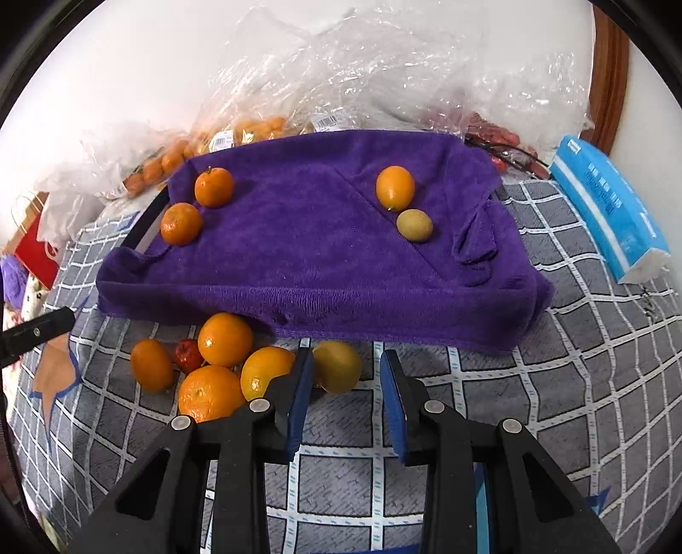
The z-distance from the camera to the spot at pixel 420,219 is 16.8 centimeters.
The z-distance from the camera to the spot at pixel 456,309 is 11.6 centimeters.
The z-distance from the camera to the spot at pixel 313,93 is 24.9 centimeters.
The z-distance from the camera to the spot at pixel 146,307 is 15.2 centimeters.
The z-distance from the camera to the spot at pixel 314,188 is 22.8 centimeters.
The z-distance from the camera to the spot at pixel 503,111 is 25.3 centimeters.
